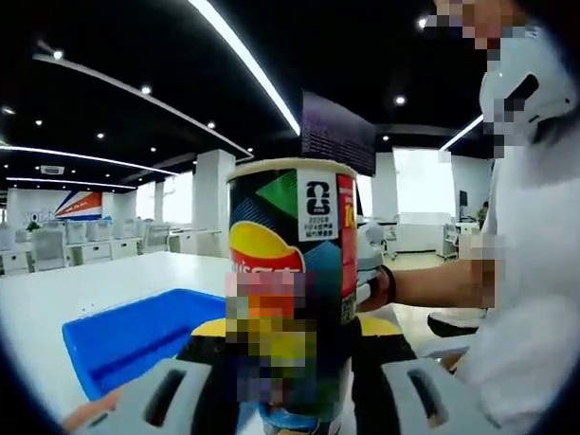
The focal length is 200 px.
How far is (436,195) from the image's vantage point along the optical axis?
11.989 feet

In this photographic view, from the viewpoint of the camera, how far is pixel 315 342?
6.9cm

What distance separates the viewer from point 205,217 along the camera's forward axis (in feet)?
13.380

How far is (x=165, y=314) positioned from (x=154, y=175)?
6413 millimetres

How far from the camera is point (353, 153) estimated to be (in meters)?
1.024

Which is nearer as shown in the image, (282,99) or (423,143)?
(282,99)

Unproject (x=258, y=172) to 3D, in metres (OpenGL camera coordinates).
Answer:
(-0.012, 0.017, -0.074)

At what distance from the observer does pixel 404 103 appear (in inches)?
102.97

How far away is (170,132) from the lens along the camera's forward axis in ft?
10.767

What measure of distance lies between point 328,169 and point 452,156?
5.494m

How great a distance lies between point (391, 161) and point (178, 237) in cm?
449.0

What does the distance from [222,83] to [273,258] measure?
3.089 meters

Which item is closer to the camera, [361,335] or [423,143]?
[361,335]

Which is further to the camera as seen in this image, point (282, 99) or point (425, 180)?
point (425, 180)

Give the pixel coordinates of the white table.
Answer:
(100, 281)

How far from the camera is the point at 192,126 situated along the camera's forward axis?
3.301m

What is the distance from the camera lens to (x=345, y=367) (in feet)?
0.240

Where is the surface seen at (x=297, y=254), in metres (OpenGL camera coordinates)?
(0.003, -0.013, -0.072)
